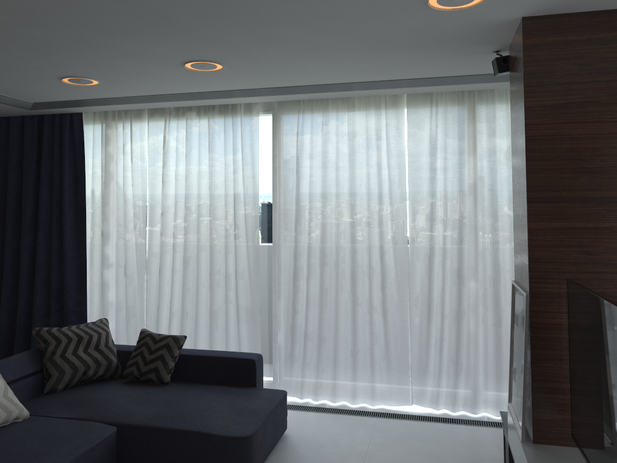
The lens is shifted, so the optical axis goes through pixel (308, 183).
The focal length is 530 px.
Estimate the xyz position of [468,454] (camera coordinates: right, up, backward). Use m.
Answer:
(1.05, -1.78, -3.50)

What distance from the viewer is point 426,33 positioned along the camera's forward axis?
9.35ft

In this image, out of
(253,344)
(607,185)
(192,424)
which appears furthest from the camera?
(253,344)

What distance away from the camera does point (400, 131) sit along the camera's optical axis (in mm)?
4393

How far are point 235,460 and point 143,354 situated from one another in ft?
4.25

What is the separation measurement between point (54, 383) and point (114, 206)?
1781 mm

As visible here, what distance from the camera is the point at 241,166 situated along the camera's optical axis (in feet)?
15.7

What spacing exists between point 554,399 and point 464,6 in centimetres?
188

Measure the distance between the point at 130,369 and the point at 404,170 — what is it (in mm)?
2630

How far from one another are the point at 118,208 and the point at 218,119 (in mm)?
1282

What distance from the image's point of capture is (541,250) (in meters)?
2.54

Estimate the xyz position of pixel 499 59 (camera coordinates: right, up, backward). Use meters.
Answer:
(1.12, 0.73, -3.14)

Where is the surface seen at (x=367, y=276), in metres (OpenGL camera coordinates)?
(0.49, -0.77, -4.42)

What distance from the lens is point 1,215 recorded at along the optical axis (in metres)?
5.28

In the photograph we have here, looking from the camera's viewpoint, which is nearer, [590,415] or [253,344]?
[590,415]

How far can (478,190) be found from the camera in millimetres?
4237

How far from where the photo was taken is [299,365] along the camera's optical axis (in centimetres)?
453

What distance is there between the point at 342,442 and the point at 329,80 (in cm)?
255

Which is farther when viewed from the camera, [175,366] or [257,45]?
[175,366]

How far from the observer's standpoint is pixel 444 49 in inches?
124

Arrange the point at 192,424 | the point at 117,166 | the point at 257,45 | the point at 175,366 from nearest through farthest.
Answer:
1. the point at 257,45
2. the point at 192,424
3. the point at 175,366
4. the point at 117,166

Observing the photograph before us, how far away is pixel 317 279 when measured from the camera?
4.54 metres

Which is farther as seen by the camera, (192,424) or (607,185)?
(192,424)
